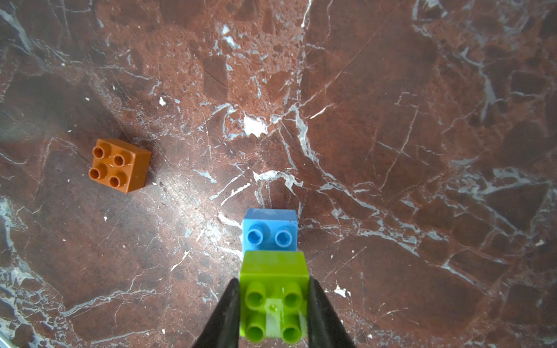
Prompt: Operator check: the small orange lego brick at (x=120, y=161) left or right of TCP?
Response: left

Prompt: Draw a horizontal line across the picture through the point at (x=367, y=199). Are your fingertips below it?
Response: yes

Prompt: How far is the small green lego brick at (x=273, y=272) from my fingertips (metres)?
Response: about 0.012 m

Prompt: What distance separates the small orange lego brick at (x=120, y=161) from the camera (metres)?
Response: about 0.151 m

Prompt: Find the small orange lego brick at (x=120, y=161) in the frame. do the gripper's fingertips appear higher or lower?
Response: lower

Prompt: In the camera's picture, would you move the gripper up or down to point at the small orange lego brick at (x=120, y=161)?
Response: up

